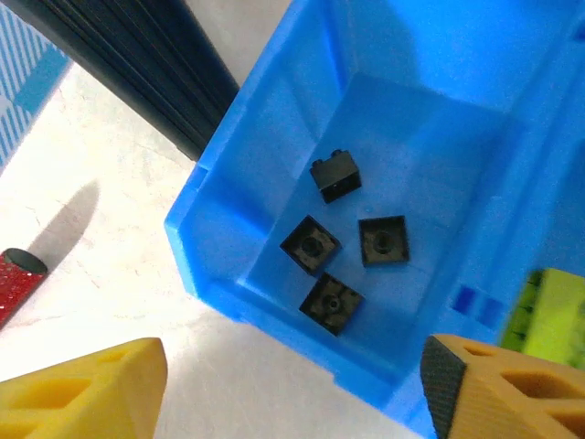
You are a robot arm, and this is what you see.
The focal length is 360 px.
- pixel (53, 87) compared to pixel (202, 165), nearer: Pixel (202, 165).
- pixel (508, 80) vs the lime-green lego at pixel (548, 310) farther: Pixel (508, 80).
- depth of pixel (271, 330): 21.8 cm.
